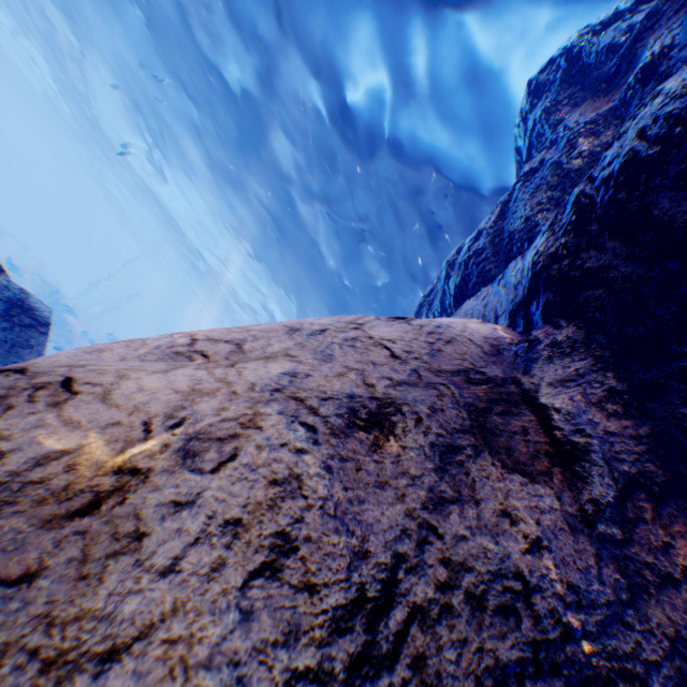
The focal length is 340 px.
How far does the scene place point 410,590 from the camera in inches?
48.2

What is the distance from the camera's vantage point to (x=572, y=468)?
1.82 m

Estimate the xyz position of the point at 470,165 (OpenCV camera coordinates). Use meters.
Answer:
(2.58, -3.61, 6.98)

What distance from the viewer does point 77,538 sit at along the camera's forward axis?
0.87m

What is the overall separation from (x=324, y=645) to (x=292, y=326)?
1659mm

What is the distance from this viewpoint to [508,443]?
186 centimetres

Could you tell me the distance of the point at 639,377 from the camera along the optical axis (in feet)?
6.64

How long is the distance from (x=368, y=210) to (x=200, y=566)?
33.6 ft

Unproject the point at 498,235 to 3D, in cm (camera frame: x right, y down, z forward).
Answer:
(156, -109, 346)

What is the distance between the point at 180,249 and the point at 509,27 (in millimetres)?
32790

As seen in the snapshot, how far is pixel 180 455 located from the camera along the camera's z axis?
44.7 inches

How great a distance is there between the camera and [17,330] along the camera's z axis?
4.10m

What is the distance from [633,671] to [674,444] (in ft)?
3.61

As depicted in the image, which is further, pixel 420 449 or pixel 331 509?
pixel 420 449

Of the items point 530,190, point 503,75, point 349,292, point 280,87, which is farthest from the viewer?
point 349,292

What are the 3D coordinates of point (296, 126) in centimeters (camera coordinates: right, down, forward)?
(-134, -626, 989)

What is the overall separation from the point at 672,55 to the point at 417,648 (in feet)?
12.2

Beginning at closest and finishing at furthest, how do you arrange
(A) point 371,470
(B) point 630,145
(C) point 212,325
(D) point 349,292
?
(A) point 371,470
(B) point 630,145
(D) point 349,292
(C) point 212,325

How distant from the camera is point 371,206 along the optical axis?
9.85 metres

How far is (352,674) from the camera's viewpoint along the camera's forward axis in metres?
0.96

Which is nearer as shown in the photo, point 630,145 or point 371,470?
point 371,470

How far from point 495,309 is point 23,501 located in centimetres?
318
